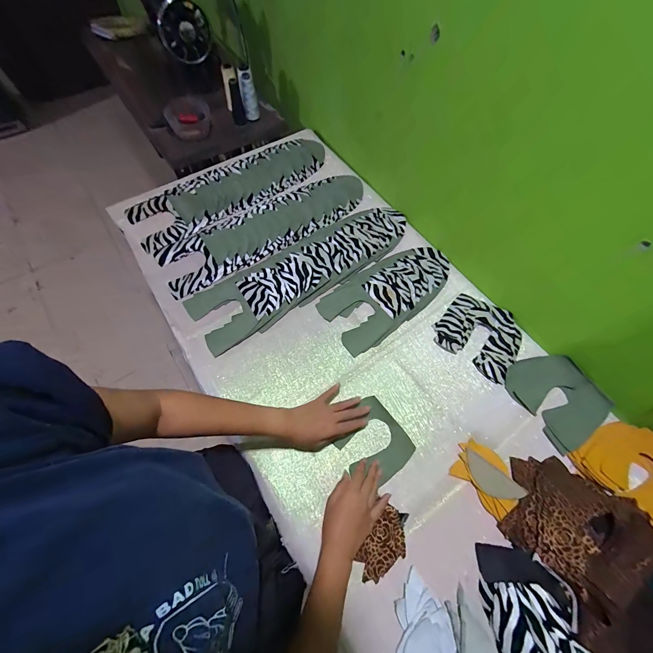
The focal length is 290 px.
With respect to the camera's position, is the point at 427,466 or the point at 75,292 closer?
the point at 427,466

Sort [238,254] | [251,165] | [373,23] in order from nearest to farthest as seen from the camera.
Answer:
[238,254] → [251,165] → [373,23]

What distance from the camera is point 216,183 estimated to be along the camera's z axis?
0.766 meters

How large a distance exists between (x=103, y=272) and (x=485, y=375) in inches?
68.53

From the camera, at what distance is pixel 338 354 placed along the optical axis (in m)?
0.595

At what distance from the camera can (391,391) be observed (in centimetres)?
56.8

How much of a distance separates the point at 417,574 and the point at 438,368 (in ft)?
1.121

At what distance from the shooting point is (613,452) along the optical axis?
1.651 feet

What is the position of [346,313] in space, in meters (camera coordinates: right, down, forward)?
(0.043, -0.027, 0.631)

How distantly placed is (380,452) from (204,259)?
0.556 metres

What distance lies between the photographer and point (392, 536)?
1.516 feet

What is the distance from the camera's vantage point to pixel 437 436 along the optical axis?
1.743 ft

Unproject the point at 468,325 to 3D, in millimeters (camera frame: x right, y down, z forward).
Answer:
(303, -2, 616)

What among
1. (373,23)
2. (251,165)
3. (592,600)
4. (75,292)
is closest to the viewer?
(592,600)

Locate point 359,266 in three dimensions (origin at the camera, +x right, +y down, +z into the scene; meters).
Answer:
(0.079, -0.143, 0.688)

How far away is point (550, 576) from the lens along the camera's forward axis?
422 mm

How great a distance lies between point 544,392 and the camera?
0.565 meters

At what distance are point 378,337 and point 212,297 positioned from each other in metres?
0.370

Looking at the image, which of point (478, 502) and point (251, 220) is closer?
point (478, 502)

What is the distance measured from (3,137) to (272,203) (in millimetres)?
1408

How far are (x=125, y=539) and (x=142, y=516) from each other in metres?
0.017

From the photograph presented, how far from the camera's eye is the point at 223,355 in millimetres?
578
